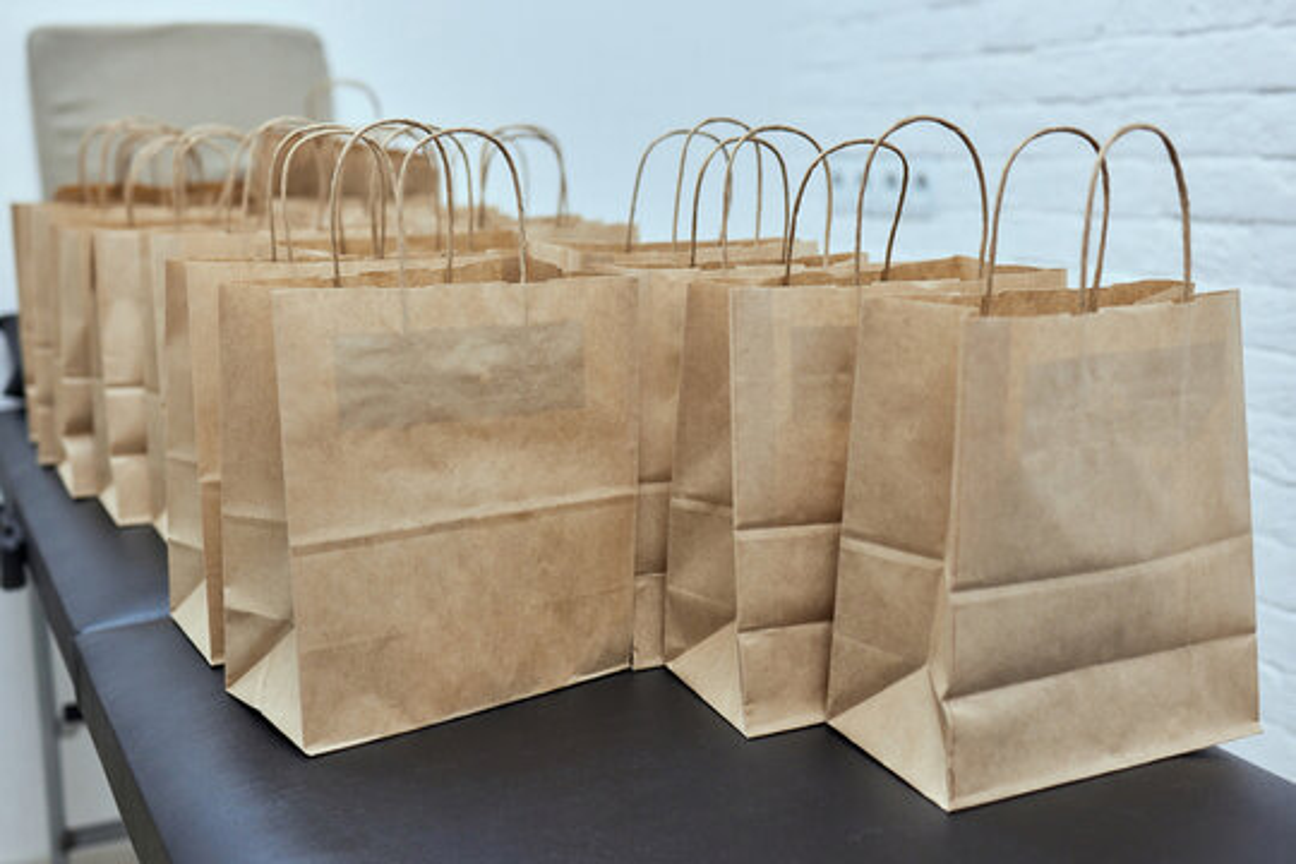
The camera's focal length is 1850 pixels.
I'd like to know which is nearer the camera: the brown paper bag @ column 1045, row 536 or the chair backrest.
the brown paper bag
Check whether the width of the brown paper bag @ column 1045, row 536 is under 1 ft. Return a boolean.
True
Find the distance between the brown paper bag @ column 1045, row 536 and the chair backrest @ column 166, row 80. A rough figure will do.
5 ft or so.
